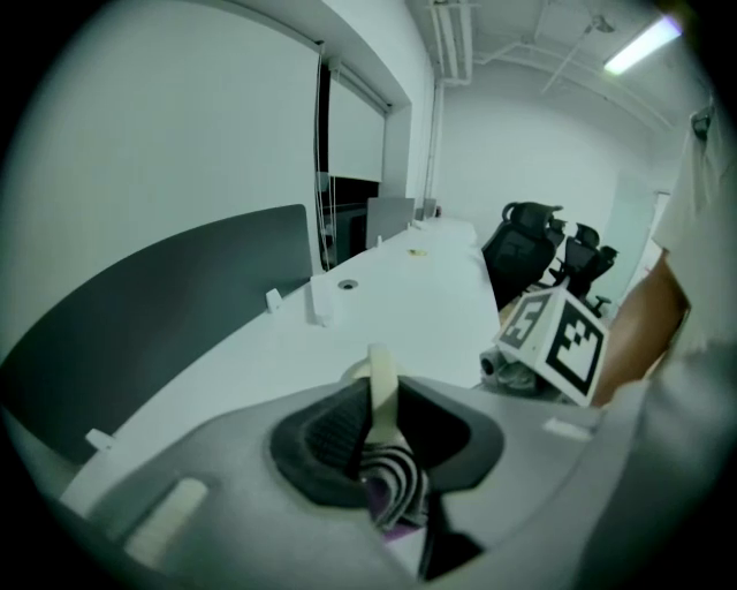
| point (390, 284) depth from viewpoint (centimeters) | 59.9 |
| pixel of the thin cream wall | (381, 392) |
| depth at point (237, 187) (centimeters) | 39.4 |
